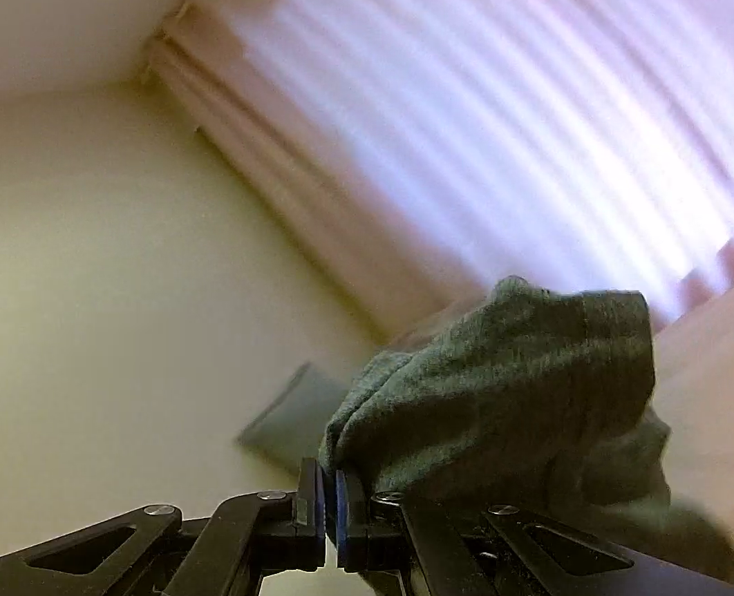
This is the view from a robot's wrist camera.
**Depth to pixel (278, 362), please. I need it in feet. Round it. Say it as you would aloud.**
Six feet

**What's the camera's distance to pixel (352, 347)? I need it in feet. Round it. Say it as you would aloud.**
Six feet

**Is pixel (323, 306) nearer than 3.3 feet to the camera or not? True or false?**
False

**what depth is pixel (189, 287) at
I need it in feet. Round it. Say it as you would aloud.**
Five feet

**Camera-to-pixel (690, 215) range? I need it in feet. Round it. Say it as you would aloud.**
Four feet

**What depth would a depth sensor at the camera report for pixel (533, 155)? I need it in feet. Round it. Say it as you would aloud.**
Five feet

